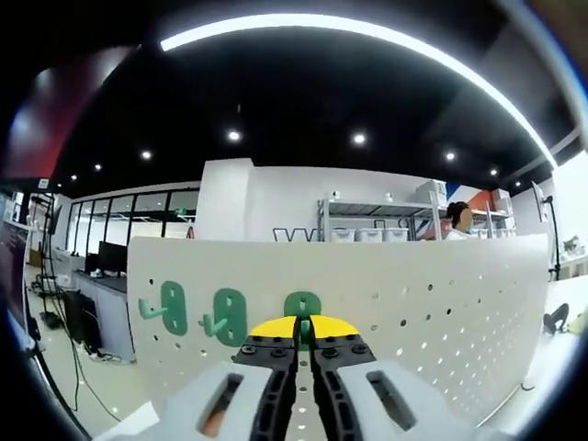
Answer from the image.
Prompt: Point (x=446, y=131) is how far from the camera? No need to be exact. Answer in a sentence.
Response: Point (x=446, y=131) has a depth from the camera of 2.1 metres.

Prompt: Point (x=229, y=230) is how far from the camera? No need to be exact. Answer in a sentence.
Response: Point (x=229, y=230) has a depth from the camera of 2.3 metres.

Prompt: Point (x=303, y=95) is how far from the camera? No need to be exact. Answer in a sentence.
Response: Point (x=303, y=95) has a depth from the camera of 2.0 metres.

